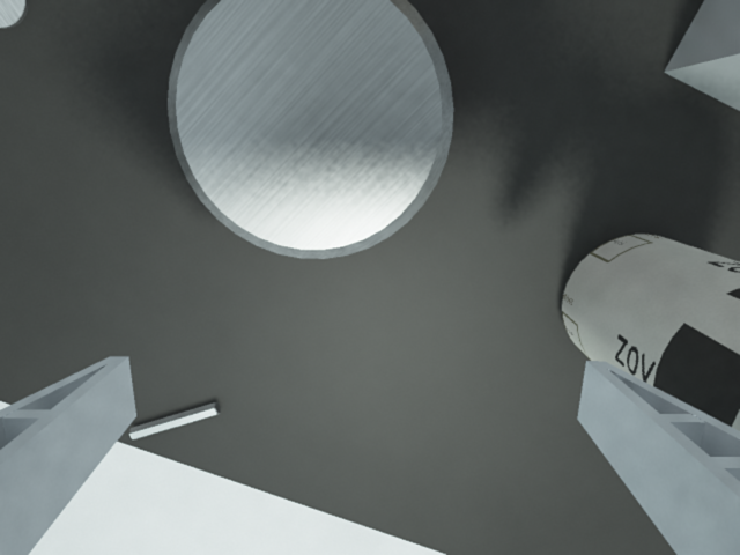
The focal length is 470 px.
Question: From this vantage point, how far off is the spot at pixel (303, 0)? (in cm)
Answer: The camera is 13 cm from the spot at pixel (303, 0).

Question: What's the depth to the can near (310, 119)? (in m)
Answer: Close to 0.14 m.

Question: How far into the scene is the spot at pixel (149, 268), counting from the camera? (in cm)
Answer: Maybe 19 cm.

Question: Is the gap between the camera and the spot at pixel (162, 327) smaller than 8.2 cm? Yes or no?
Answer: no

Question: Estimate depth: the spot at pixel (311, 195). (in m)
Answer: It's about 0.14 m away.

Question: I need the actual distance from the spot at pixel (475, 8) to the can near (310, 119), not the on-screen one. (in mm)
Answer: Approximately 74 mm.

